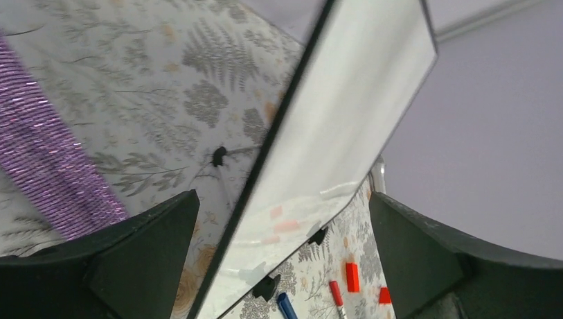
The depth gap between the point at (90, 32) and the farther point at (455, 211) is 55.3 cm.
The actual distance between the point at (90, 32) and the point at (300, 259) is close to 35.9 cm.
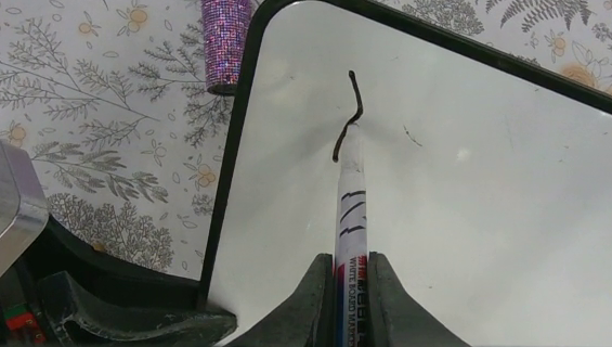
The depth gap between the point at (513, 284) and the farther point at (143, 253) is 15.8 cm.
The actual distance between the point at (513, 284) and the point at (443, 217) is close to 5.4 cm.
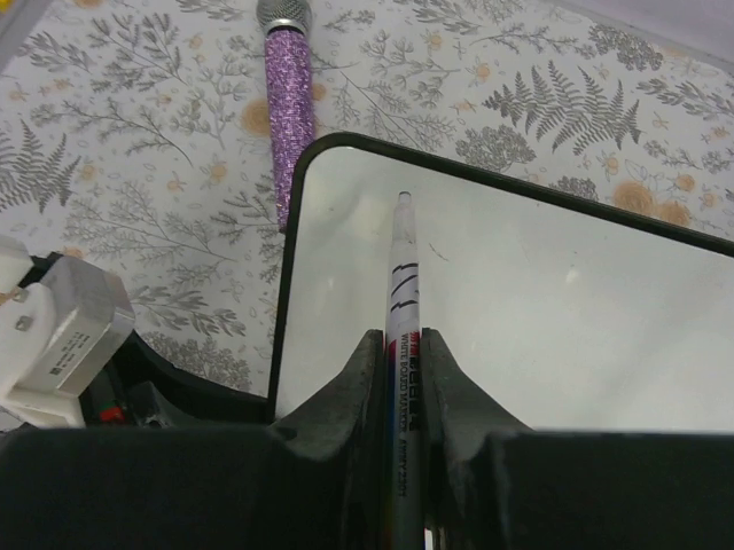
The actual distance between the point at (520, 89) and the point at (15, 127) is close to 47.7 cm.
